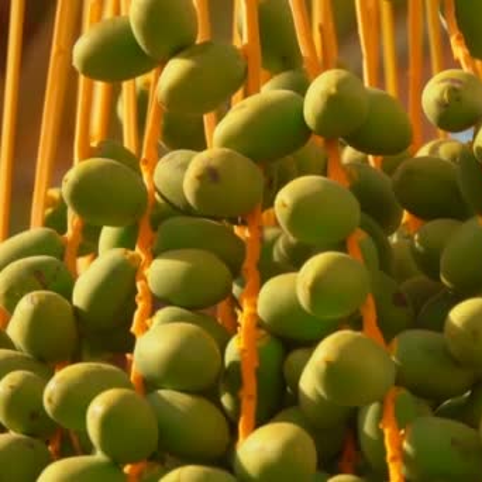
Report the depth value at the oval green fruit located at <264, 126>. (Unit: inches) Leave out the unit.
29.3
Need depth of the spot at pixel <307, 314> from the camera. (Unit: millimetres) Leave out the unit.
715
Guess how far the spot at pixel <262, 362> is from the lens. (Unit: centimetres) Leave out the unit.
72.5
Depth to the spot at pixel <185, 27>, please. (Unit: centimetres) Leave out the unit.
76.7
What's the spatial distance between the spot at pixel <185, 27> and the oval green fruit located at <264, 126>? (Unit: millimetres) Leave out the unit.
49
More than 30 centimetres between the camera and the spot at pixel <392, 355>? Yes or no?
yes
